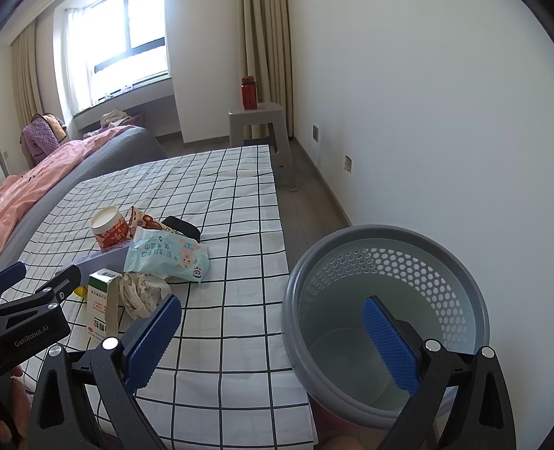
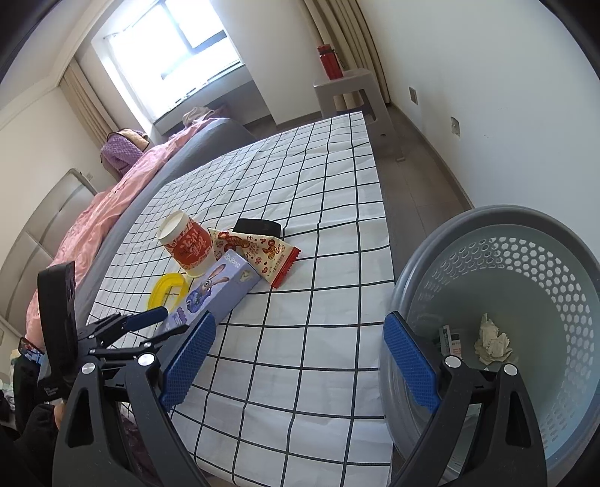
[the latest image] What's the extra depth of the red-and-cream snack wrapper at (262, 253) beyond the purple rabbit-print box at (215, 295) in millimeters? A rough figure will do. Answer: Around 35 millimetres, I think.
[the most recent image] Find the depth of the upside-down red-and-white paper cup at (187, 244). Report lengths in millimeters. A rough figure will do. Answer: Estimated at 276 millimetres.
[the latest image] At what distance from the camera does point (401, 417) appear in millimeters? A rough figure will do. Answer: Maybe 103 millimetres.
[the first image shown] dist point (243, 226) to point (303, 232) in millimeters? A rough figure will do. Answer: Just about 663 millimetres.
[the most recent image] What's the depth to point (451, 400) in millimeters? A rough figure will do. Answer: 48 millimetres or so.
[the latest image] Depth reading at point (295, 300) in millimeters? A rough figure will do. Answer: Estimated at 222 millimetres.
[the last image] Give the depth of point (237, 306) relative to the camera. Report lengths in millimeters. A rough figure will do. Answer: 245 millimetres or so.
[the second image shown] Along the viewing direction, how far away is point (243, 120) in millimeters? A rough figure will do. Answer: I'd say 2299 millimetres.
